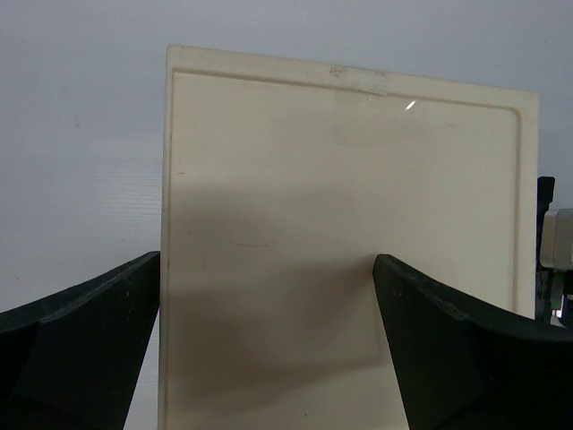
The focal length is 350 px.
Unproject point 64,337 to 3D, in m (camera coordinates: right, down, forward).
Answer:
(-0.050, 0.027, 0.080)

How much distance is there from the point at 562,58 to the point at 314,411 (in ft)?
1.840

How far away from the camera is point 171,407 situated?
12.7cm

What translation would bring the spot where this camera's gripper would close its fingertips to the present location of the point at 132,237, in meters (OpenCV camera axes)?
(-0.144, 0.000, 0.201)

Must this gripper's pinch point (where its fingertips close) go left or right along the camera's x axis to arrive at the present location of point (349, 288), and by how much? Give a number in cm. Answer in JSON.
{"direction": "right", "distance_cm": 3.3}

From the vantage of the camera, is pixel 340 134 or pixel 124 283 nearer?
pixel 124 283

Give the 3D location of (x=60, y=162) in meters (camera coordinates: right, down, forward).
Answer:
(-0.215, -0.056, 0.336)

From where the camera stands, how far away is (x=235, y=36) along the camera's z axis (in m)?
0.370

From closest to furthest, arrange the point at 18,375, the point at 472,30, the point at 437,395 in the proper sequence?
1. the point at 18,375
2. the point at 437,395
3. the point at 472,30

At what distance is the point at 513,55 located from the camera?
1.451 ft

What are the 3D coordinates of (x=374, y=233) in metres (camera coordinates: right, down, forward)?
(0.039, 0.005, 0.145)

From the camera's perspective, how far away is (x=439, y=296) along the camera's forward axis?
0.316 ft

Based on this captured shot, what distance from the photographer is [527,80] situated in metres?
0.447

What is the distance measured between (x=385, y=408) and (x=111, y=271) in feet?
0.398

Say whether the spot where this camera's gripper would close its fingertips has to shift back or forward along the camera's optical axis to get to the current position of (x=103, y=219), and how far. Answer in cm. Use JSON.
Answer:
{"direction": "forward", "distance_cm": 19.5}

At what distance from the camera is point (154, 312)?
0.451ft

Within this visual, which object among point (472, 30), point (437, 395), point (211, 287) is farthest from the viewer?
point (472, 30)

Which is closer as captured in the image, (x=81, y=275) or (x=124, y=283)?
(x=124, y=283)

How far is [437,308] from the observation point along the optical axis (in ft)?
0.302

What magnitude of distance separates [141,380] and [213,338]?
0.277 m

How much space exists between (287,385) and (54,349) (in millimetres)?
88

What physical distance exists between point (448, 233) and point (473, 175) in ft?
0.097

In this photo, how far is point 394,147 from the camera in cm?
14.8

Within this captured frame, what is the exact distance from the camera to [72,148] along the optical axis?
338 mm

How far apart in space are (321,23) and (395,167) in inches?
12.32

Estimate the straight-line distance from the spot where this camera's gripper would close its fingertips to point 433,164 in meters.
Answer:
0.083
